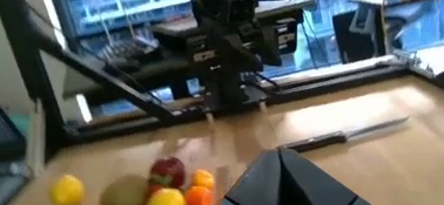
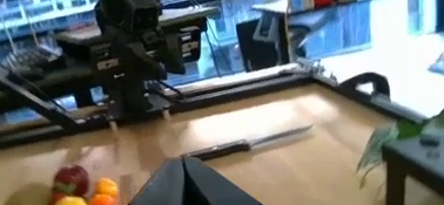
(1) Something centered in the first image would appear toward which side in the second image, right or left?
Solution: left
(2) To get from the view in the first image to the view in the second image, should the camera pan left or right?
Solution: right
